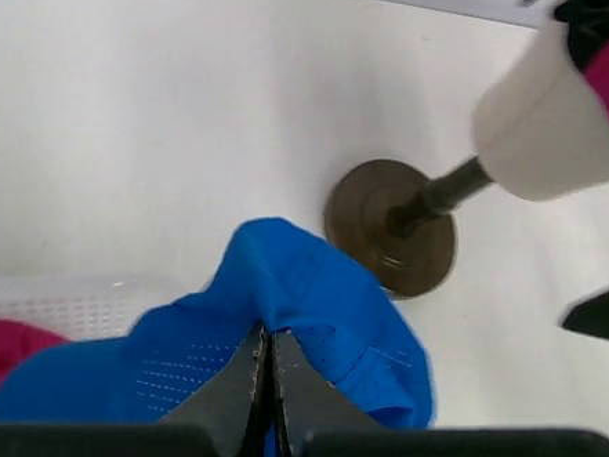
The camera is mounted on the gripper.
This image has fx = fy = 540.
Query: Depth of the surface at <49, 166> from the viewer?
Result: 48.4 cm
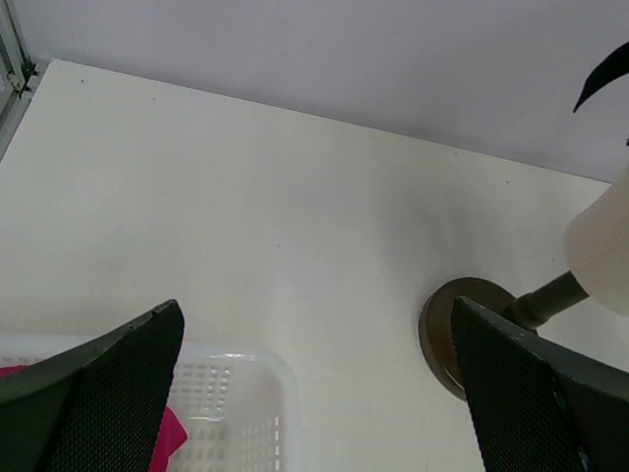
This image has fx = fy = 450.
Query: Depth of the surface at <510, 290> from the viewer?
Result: 59.1 cm
